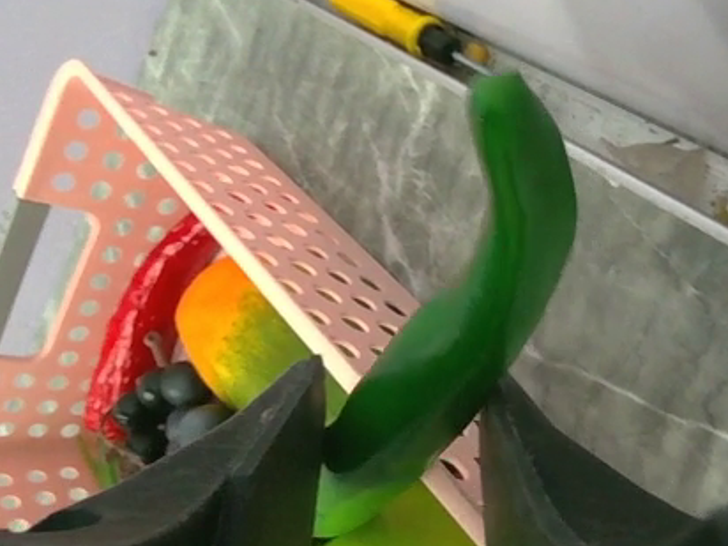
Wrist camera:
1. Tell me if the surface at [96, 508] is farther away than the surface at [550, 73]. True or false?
False
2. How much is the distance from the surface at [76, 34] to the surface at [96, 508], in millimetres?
Roughly 397 mm
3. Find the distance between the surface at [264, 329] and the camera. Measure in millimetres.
Roughly 246 mm
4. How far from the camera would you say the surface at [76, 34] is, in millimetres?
Roughly 425 mm
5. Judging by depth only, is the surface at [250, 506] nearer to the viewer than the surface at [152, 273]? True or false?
True
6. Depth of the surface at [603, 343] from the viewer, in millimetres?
Roughly 222 mm
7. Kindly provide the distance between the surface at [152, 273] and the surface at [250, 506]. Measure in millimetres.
Roughly 282 mm
